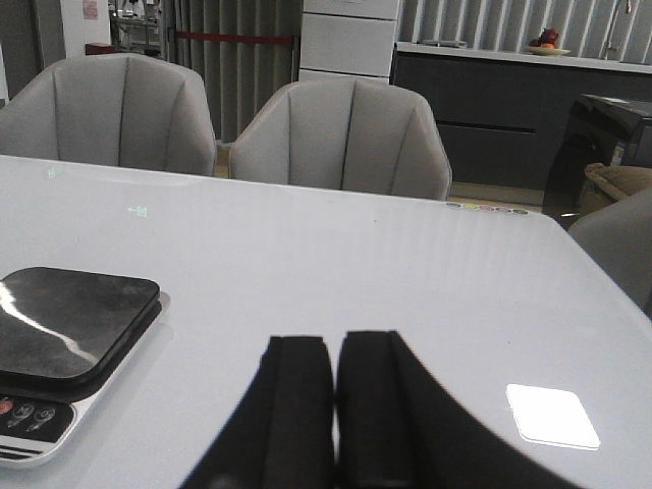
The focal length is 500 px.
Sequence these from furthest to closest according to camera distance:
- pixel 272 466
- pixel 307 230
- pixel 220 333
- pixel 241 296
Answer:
pixel 307 230, pixel 241 296, pixel 220 333, pixel 272 466

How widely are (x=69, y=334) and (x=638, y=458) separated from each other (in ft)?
1.379

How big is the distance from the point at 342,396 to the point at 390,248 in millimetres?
577

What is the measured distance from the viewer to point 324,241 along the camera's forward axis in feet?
2.199

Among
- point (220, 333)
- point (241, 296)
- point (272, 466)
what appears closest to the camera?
point (272, 466)

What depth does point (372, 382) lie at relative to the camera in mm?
98

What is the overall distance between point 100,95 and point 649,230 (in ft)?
3.670

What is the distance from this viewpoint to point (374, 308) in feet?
1.709

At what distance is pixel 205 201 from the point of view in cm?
77.9

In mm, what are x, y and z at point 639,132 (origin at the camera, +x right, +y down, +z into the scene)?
(976, -308, 1562)

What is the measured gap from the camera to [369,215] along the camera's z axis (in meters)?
0.774

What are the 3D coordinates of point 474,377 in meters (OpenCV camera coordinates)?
(0.128, 0.123, 0.428)

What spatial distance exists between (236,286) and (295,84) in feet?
2.471

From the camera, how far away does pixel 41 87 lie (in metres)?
1.117

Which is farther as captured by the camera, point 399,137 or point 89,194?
point 399,137

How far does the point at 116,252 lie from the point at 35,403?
0.285m

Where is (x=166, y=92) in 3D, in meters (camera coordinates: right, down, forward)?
(-0.355, -0.319, 1.145)

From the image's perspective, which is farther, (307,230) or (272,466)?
(307,230)

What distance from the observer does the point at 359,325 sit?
48.8 cm

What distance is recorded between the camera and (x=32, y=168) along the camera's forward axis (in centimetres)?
85.4

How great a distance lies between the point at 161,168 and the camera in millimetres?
1159

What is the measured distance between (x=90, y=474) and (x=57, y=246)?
14.14 inches

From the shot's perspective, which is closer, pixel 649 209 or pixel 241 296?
pixel 241 296
